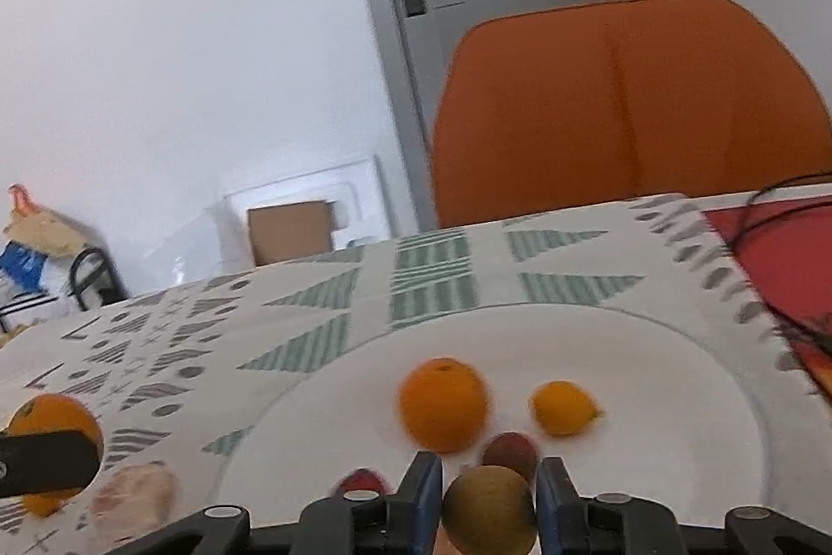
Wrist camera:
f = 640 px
(1) Towing the yellow fruit at x=562, y=408 and the yellow-green fruit at x=486, y=505 away from the lens together, is the yellow fruit at x=562, y=408 the trailing one?
Solution: no
(2) If pixel size alone were used to judge real size, would that method overestimate or underestimate the small orange at x=443, y=397 relative to the yellow-green fruit at x=486, y=505?
Solution: underestimate
